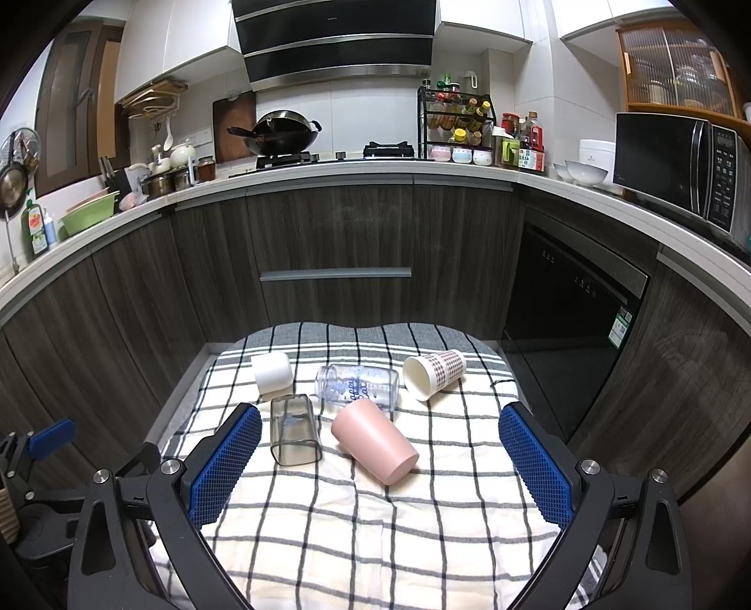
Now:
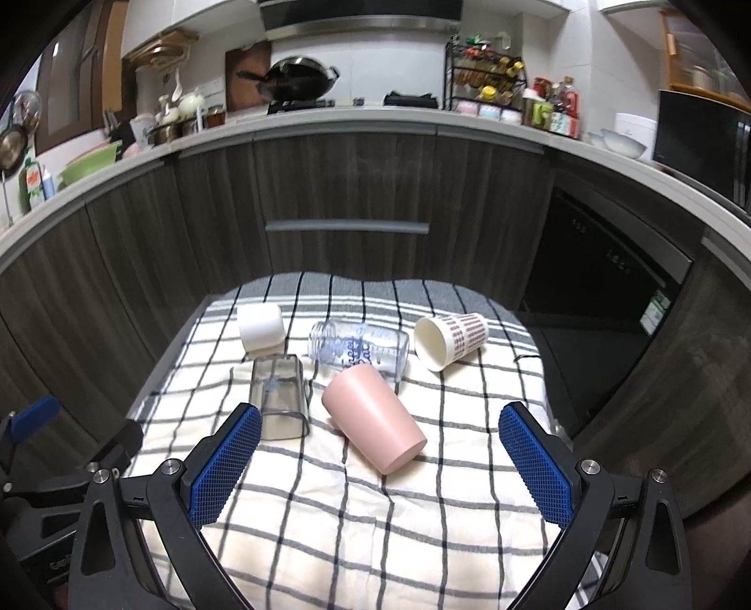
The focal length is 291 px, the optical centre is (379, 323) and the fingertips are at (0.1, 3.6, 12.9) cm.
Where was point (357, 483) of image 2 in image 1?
[365, 494]
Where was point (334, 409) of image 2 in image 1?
[341, 436]
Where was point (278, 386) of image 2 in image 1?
[292, 422]
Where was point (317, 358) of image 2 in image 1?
[323, 397]
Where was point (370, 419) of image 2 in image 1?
[371, 441]
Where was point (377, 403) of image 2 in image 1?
[376, 428]
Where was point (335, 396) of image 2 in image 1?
[341, 425]
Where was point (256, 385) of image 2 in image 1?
[274, 421]
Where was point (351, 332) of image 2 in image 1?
[350, 373]
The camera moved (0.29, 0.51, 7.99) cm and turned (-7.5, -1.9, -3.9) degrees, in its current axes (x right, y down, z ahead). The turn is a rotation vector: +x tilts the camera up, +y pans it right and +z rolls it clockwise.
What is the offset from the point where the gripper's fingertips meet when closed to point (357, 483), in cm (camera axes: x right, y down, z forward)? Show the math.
Match in image 1: (365, 494)
Lens distortion: too large to triangulate
Estimated depth ≈ 27.2 cm
Right of the camera ≈ -2.3 cm
Down from the camera ≈ 16.9 cm
From the fingertips = (right, down, depth) - fingertips = (-2.3, 16.9, 27.2) - (0.1, 3.6, 12.9) = (-2.4, 13.3, 14.3) cm
Between the fingers? no
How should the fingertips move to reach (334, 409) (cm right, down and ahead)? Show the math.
Match in image 1: (341, 436)
Lens distortion: too large to triangulate
Estimated depth ≈ 29.4 cm
Right of the camera ≈ -4.8 cm
Down from the camera ≈ 9.1 cm
From the fingertips = (right, down, depth) - fingertips = (-4.8, 9.1, 29.4) - (0.1, 3.6, 12.9) = (-4.9, 5.5, 16.5) cm
Between the fingers? no
